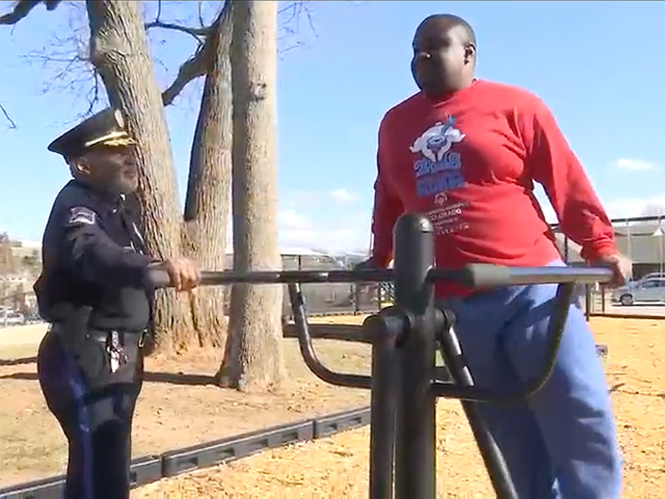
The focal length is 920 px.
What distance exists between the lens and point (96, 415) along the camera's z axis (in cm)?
203

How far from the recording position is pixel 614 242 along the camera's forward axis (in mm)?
1644

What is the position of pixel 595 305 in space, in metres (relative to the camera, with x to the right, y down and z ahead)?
(1.65, 0.35, 5.73)

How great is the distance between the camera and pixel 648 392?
534cm

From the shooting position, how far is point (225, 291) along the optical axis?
7.40 metres

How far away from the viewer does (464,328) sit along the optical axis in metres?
1.67

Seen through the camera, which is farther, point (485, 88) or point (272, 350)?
point (272, 350)

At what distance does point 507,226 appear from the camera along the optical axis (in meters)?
1.67

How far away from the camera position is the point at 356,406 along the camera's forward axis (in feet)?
16.6

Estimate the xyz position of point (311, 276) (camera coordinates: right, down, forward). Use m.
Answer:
(-0.04, 0.05, 1.54)

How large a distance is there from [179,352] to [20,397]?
262cm

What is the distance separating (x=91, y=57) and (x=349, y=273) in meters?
5.56

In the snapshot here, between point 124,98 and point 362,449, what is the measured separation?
3524 mm

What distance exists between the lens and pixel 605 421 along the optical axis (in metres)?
1.63

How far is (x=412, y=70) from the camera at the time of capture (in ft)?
5.74

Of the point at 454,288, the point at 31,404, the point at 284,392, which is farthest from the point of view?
the point at 284,392

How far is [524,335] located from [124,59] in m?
5.47

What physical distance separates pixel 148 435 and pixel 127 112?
2863 mm

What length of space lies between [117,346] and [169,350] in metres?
5.26

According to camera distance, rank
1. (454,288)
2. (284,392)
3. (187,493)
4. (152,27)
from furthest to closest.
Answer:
(152,27) > (284,392) > (187,493) > (454,288)

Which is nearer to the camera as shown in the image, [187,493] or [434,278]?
[434,278]

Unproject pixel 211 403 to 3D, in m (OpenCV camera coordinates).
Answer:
(-0.70, 0.90, 5.33)

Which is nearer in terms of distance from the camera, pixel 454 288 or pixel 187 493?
pixel 454 288
